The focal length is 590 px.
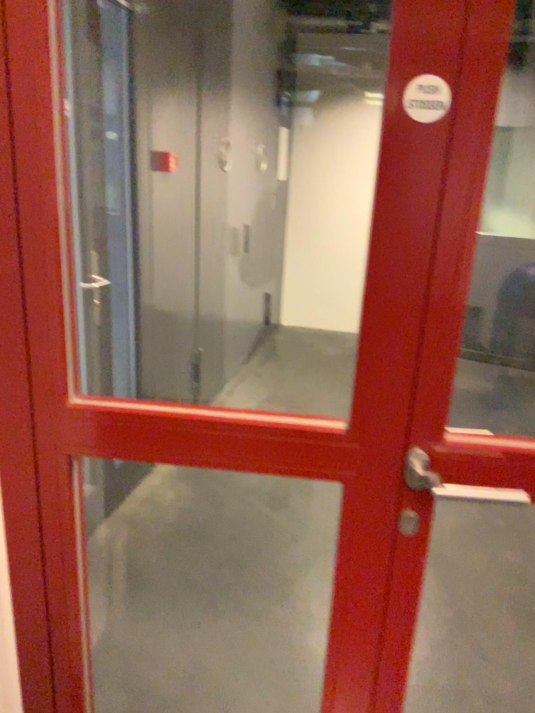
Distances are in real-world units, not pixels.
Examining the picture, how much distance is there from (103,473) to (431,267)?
6.22ft

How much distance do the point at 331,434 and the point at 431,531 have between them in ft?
6.25

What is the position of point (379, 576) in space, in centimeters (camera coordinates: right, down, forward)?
(19, 39, 101)

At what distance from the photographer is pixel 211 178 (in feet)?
11.1

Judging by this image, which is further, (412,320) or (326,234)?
(326,234)

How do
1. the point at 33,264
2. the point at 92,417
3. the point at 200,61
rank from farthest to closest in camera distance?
the point at 200,61 → the point at 92,417 → the point at 33,264

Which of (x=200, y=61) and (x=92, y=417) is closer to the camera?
(x=92, y=417)

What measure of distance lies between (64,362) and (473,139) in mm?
710

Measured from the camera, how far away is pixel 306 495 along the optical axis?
9.25 feet

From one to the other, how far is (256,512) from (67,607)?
62.6 inches

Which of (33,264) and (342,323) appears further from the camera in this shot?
(342,323)

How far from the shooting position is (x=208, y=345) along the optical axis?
147 inches

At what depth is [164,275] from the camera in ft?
9.51

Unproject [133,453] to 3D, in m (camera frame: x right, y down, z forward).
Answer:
(-0.23, 0.18, 1.01)

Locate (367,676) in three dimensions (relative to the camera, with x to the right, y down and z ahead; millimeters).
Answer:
(183, 592, 1066)

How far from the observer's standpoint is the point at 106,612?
2047 mm

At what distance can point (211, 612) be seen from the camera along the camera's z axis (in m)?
2.08

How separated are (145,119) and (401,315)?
208 cm

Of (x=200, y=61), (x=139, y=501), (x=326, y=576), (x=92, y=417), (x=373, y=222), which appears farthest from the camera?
(x=200, y=61)

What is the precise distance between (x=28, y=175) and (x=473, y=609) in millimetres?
2071

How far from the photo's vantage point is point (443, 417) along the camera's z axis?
91 cm

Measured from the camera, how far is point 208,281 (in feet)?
11.7

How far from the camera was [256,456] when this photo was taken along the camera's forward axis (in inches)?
39.4
